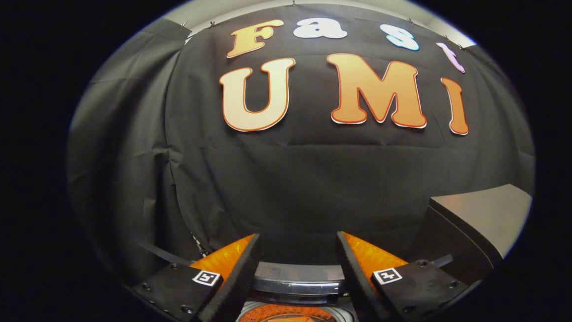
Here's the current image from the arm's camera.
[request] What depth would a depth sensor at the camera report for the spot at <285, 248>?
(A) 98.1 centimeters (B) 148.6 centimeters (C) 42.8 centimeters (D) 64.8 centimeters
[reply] (D)
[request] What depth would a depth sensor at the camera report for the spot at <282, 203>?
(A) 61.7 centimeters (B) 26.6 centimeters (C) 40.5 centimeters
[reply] (A)
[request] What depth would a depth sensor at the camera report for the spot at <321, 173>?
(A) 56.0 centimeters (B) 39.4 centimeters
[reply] (A)
